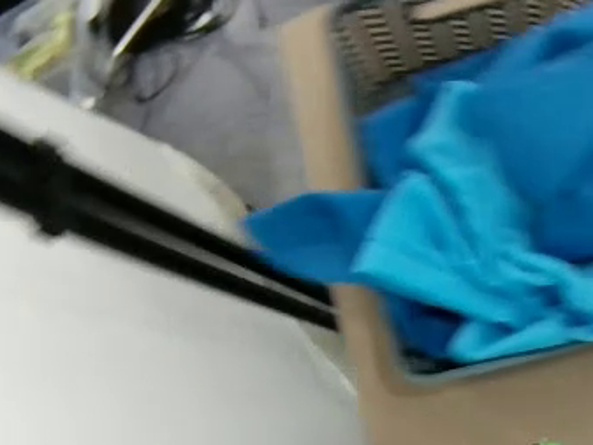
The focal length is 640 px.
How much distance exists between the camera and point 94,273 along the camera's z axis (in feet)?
2.881

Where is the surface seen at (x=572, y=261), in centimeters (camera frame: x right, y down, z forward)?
(16.1, 2.1, 35.0)

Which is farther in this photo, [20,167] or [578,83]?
[20,167]

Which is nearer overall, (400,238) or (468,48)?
(400,238)

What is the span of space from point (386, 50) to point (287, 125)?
114.8cm

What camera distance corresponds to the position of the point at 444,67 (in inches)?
21.03

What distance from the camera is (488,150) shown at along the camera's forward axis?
1.175 feet

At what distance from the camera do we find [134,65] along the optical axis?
6.459ft

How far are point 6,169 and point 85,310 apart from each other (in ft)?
1.522

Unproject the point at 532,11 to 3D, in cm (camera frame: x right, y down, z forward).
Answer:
(20.0, -18.9, 51.3)

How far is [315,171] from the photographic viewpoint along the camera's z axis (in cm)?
59.3

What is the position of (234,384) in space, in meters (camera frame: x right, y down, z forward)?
(-0.097, 0.243, 0.949)

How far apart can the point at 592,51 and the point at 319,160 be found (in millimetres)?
313

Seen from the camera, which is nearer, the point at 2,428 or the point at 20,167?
the point at 20,167

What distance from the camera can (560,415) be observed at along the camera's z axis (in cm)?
45.6

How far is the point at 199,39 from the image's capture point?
189.0 cm

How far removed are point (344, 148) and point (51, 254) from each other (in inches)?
17.89

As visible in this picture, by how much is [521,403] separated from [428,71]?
0.308 metres

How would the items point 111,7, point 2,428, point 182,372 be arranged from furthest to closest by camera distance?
point 111,7 → point 182,372 → point 2,428

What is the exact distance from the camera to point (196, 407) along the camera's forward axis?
800 mm

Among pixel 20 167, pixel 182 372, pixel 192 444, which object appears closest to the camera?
pixel 20 167

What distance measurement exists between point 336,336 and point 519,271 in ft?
3.638

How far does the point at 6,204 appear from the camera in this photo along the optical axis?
35.3 centimetres
